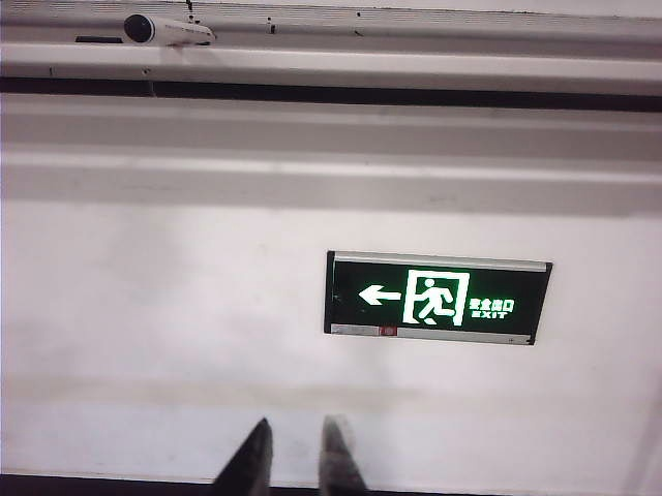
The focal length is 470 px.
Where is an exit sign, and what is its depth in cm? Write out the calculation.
Pixel: (486, 300)
Edges: (327, 292), (542, 303)
Size in pixels = sqrt((542 - 327)^2 + (303 - 292)^2) = 215 px
Actual size ≈ 36.8 cm
Distance = focal length * actual size / size in pixels = 470 * 36.8 / 215 = 80.4 cm
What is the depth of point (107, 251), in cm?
79.5
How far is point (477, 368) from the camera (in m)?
0.866
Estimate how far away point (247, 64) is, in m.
0.324
